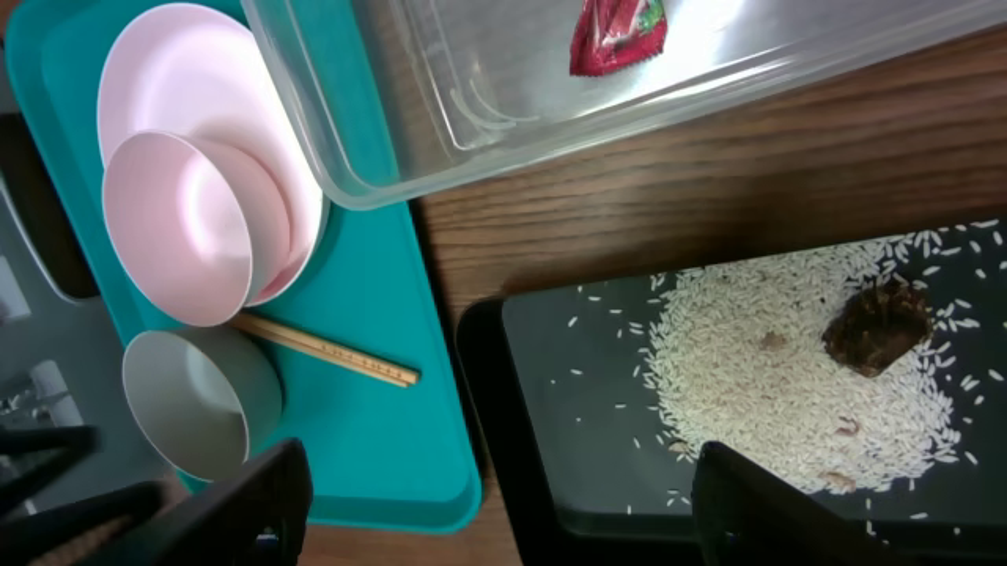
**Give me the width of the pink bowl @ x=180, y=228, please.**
The pink bowl @ x=180, y=228 measures 4.7 inches across.

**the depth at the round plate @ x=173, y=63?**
The round plate @ x=173, y=63 has a depth from the camera of 12.5 inches.

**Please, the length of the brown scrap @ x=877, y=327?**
From one end to the other, the brown scrap @ x=877, y=327 is roughly 1.8 inches.

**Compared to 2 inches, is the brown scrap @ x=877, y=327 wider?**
no

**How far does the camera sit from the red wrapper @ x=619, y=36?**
Along the camera's viewing axis, the red wrapper @ x=619, y=36 is 8.7 inches out.

